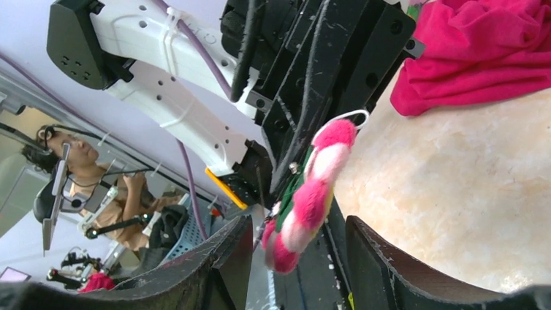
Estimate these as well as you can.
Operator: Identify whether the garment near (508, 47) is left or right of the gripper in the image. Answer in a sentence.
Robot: In this image, the garment near (508, 47) sits on the gripper's right.
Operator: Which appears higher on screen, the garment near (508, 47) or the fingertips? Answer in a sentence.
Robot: In the photo, the garment near (508, 47) appears higher than the fingertips.
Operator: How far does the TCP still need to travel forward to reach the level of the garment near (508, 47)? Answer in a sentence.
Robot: The axial distance from the jaws to the garment near (508, 47) is 216 mm.
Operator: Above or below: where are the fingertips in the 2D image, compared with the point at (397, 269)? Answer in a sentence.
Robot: In the 2D image, the fingertips are above the point at (397, 269).
